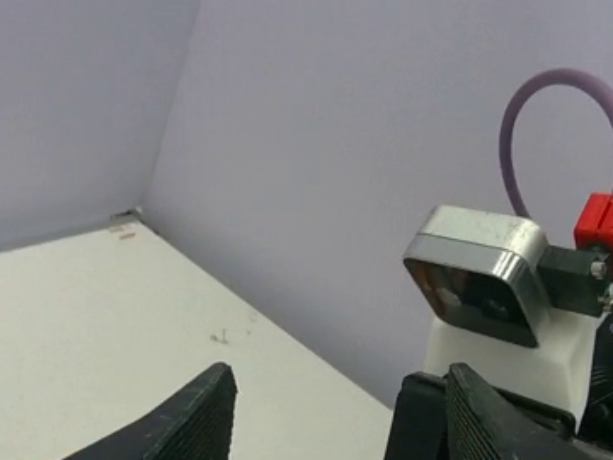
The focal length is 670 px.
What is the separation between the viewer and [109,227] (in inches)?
40.12

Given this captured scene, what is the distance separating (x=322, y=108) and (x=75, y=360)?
1.412 feet

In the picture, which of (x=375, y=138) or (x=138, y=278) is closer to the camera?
(x=375, y=138)

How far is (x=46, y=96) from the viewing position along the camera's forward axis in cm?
83.7

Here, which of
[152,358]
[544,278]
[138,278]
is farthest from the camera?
[138,278]

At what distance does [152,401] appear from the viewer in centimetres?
71.6

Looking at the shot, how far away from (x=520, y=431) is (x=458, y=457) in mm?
30

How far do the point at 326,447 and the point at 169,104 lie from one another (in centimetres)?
55.6

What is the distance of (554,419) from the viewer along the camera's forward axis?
195 millimetres

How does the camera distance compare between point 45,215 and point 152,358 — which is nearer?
point 152,358

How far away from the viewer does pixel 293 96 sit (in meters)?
0.906

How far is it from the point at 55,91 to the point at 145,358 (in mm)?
340

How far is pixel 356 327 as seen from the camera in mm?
904

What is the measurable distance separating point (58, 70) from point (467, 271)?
753mm

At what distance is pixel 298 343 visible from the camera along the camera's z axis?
0.904m

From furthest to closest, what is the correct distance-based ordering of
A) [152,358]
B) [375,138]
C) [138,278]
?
[138,278], [375,138], [152,358]

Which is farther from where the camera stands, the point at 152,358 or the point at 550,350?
the point at 152,358

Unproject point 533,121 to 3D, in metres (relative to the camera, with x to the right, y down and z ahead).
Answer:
(0.254, -0.120, 0.734)

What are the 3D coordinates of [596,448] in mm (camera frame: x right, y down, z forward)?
(112, 84, 239)

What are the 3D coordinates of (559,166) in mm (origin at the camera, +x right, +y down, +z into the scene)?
(281, -71, 724)

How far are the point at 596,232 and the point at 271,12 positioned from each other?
2.558ft

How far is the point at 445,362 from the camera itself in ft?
0.734

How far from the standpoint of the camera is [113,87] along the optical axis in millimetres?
916
